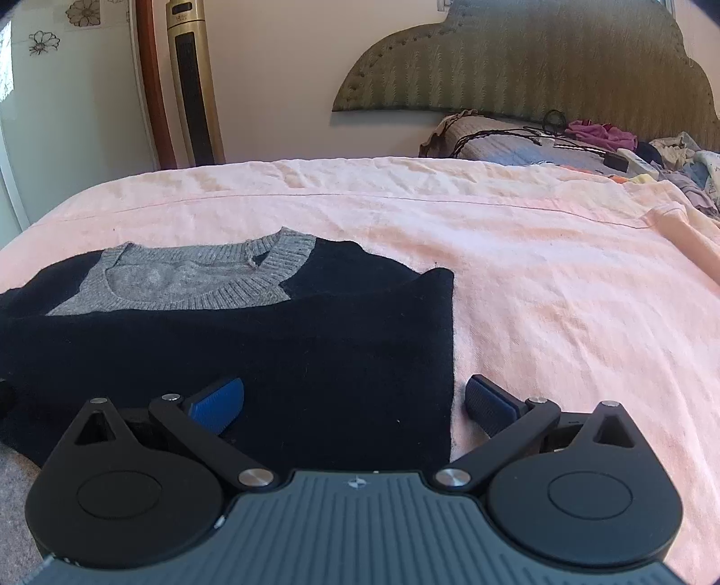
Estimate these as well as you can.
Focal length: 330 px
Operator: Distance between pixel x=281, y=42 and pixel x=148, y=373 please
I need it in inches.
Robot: 46.9 in
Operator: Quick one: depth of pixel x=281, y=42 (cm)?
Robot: 87.5 cm
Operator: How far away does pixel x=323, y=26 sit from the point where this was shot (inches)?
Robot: 32.8 in
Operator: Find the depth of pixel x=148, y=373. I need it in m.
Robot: 0.142 m
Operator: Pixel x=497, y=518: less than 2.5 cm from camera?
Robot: no
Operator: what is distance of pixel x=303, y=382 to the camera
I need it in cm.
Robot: 13.8 cm
